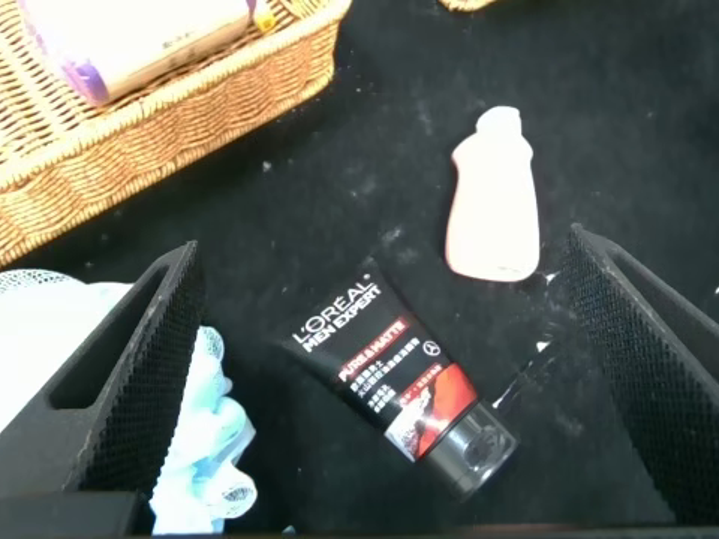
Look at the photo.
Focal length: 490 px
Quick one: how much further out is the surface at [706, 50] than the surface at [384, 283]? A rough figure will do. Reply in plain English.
The extra depth of the surface at [706, 50] over the surface at [384, 283] is 5 inches.
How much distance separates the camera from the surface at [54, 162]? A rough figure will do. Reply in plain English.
The range from the camera to the surface at [54, 162] is 8 inches.
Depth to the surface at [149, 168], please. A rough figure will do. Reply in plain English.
From where the picture was taken, the surface at [149, 168] is about 11 inches away.
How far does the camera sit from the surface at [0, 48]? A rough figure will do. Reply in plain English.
Relative to the camera, the surface at [0, 48] sits at a depth of 11 inches.
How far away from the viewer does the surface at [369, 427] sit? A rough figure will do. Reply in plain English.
The depth of the surface at [369, 427] is 10 inches.
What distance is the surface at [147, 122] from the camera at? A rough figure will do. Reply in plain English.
The surface at [147, 122] is at a depth of 9 inches.
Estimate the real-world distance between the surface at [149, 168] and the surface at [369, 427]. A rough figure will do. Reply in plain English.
Going straight from the surface at [149, 168] to the surface at [369, 427] covers 7 inches.
